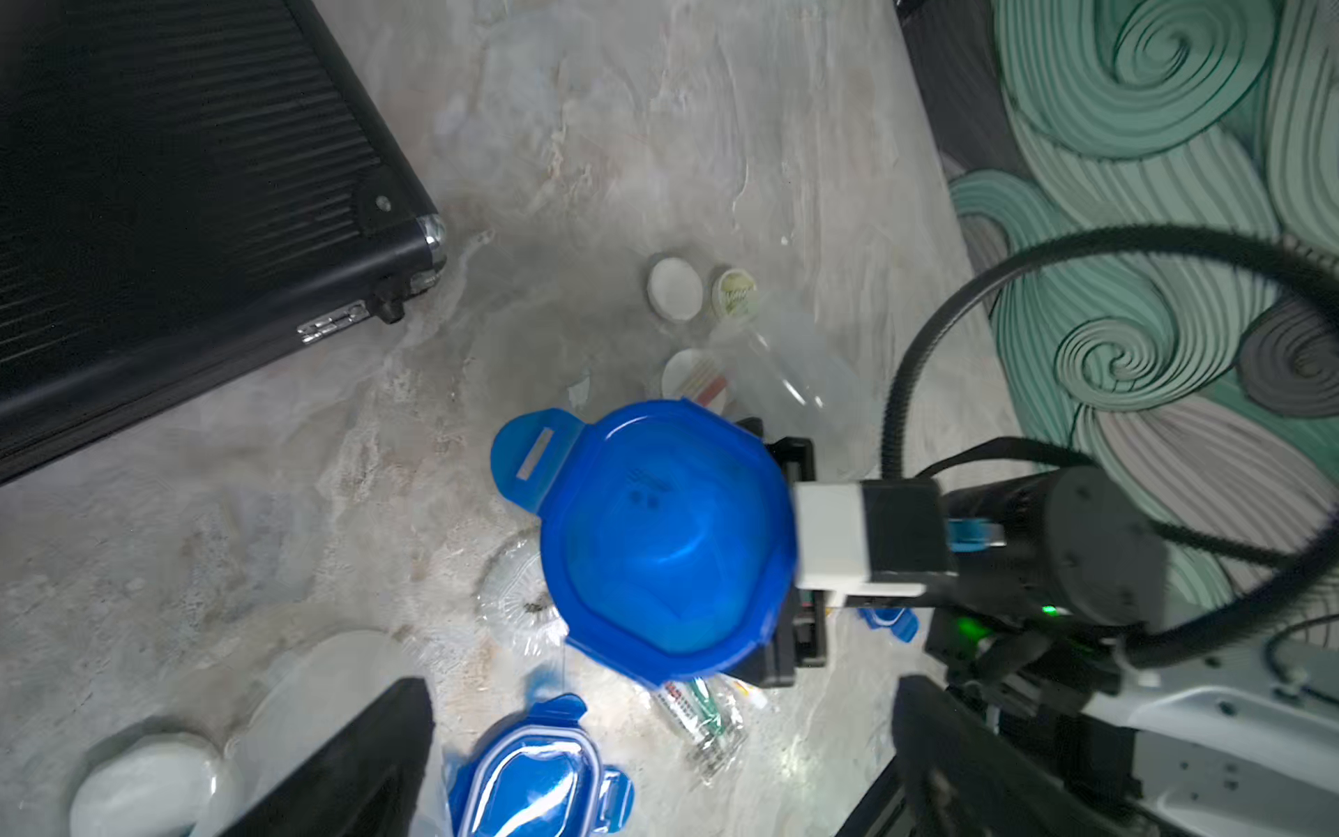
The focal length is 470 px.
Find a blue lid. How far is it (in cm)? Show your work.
Location: (657, 492)
Edge pixels: (546, 578), (781, 470)
Span in the image = √((781 − 546)² + (578 − 470)²) = 259 px
True span ≈ 8.7 cm
Depth = focal length × true span ÷ span in the image = 470 × 8.7 ÷ 259 = 15.8 cm
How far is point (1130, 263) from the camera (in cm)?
54.0
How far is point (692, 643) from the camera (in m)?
0.152
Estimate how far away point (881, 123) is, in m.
0.534
